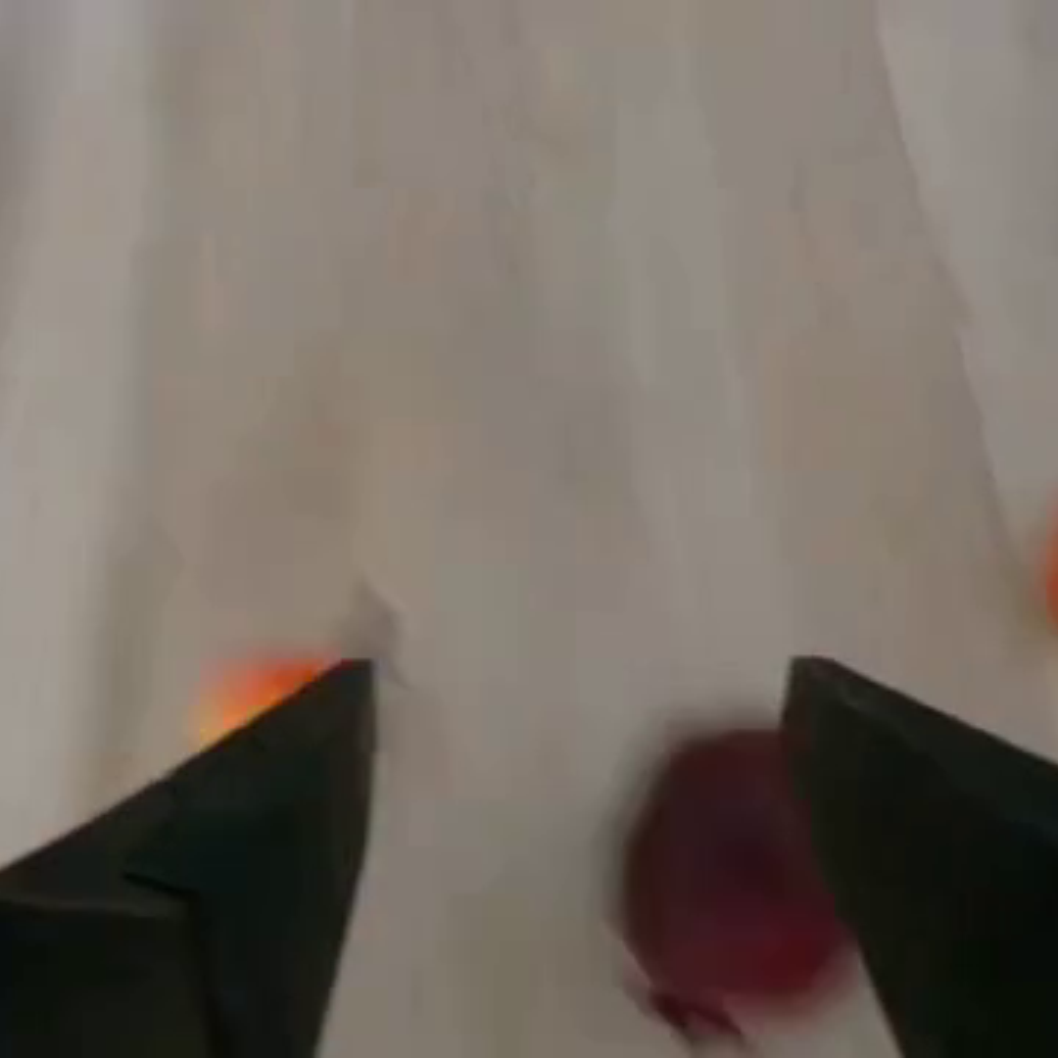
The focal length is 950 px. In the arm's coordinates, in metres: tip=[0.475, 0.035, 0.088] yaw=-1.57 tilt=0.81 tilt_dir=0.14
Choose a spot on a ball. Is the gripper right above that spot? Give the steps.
Ball: pixel (730, 871)
Where the gripper would land: (600, 812)
Offset right in the image ≈ 0.024 m
Offset up in the image ≈ -0.011 m
Image right, in the arm's axes = (cos(yaw), sin(yaw)) = (cos(-1.57), sin(-1.57)) = (0.001, -1.000)
Image up, in the arm's axes = (-sin(yaw), cos(yaw)) = (1.000, 0.001)
Move = offset right × image right + offset up × image up = 0.024 × (0.001, -1.000) + (-0.011) × (1.000, 0.001) = (-0.011, -0.024) m
New position = tip + move = (0.475, 0.035) + (-0.011, -0.024) = (0.464, 0.011) m
Length of the move = √((-0.011)² + (-0.024)²) = 0.026 m
Lined up (within 0.02 m)? 0.026 ≥ 0.02, so no
